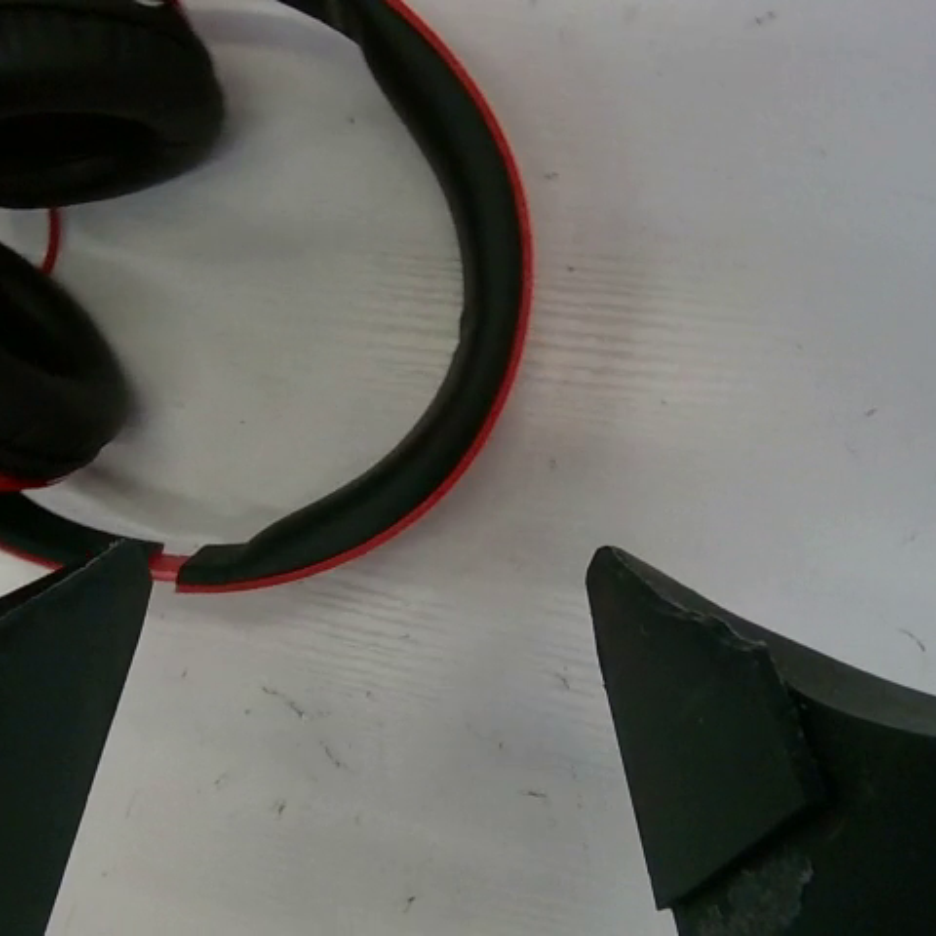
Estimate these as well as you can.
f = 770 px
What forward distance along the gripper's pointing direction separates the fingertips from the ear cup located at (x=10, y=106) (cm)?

8.9 cm

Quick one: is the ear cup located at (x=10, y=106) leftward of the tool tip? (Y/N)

Y

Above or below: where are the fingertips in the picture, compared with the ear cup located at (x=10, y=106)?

below

